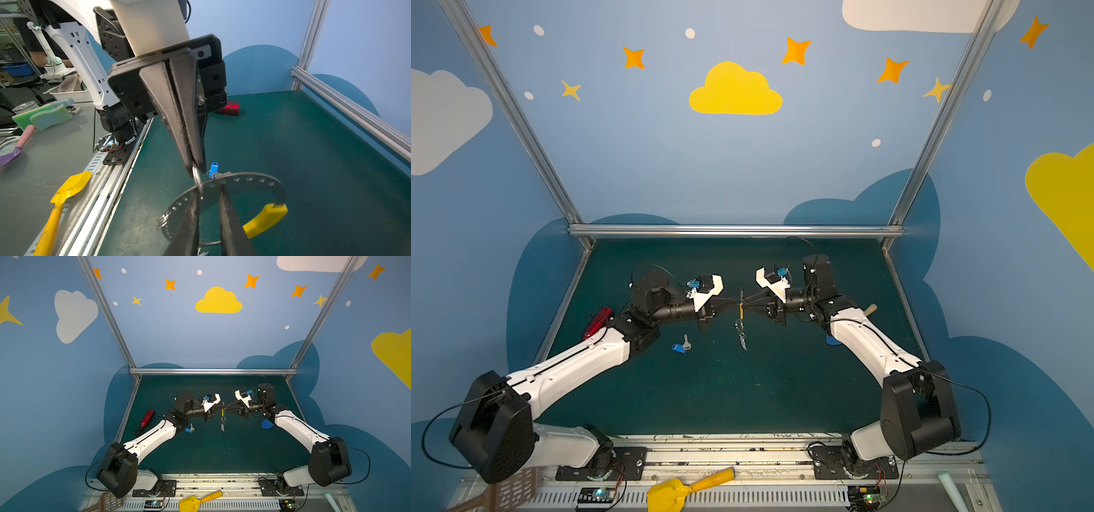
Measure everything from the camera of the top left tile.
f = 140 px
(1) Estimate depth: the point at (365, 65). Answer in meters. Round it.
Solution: 0.45 meters
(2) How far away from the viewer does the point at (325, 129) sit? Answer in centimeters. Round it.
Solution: 51 centimeters
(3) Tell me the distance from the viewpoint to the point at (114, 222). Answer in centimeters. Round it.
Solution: 32 centimeters
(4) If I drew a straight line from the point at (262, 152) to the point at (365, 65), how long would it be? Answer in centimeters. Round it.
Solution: 41 centimeters
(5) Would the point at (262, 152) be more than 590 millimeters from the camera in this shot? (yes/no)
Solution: no
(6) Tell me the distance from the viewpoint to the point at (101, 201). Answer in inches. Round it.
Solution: 14 inches
